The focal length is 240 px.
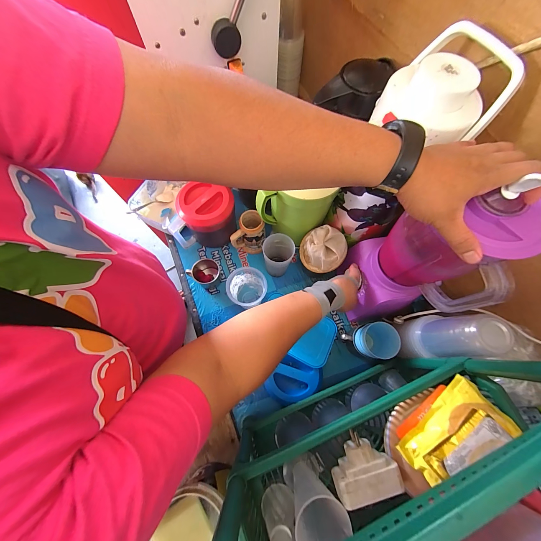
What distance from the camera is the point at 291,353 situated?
1.839ft

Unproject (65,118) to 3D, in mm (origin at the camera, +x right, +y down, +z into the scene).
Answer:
(-141, -105, 162)

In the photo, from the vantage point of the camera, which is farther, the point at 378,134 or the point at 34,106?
the point at 378,134

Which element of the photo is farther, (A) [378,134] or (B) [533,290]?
(B) [533,290]

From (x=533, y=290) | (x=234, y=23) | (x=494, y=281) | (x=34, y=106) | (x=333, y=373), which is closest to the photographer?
(x=34, y=106)

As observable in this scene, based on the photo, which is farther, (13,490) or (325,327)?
(325,327)

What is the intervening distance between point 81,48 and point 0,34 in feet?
0.13

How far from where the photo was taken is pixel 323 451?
1.351ft

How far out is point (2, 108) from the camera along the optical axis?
148 mm

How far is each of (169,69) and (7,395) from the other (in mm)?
251

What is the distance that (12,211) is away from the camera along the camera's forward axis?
0.554ft

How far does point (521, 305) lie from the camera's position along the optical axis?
0.40 metres

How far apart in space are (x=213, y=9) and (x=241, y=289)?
0.55 m

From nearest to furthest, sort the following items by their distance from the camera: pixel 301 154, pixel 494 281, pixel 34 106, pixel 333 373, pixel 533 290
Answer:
pixel 34 106 → pixel 301 154 → pixel 494 281 → pixel 533 290 → pixel 333 373

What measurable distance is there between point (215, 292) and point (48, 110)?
1.695 feet

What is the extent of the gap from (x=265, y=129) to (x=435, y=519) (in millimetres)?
297

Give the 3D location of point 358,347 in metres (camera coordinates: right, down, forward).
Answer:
(0.198, 0.173, 0.532)

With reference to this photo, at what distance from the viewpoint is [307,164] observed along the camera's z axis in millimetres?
229

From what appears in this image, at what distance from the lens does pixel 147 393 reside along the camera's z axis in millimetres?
228

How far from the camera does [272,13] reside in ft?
1.59

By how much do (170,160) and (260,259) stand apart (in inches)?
18.80

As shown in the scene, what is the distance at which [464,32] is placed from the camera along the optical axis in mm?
312

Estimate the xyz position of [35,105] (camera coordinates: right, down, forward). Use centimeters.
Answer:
(-15.3, -10.7, 15.3)
